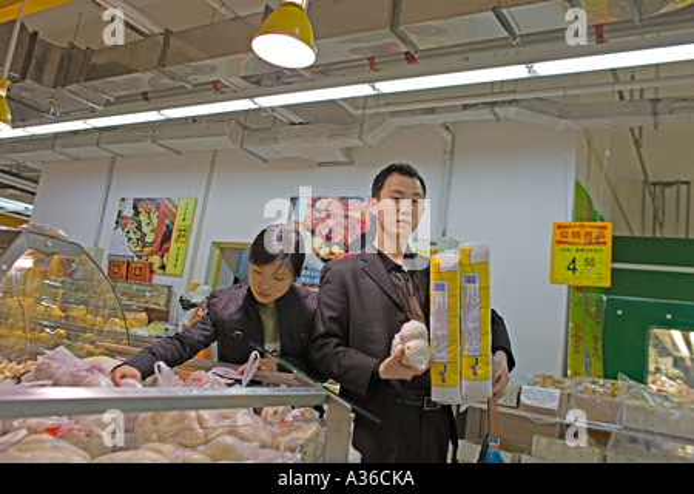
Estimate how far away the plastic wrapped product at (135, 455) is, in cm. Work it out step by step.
Edges: (93, 460), (168, 460)
True span ≈ 13.5 cm
Span in pixels = 168 − 93 = 75 px
Focal length ≈ 480 px
Depth = focal length × true span / span in pixels = 480 × 13.5 / 75 = 86.4 cm
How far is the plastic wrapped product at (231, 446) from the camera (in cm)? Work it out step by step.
Edges: (198, 448), (258, 448)
True span ≈ 12.0 cm
Span in pixels = 258 − 198 = 60 px
Depth = focal length × true span / span in pixels = 480 × 12.0 / 60 = 96.0 cm
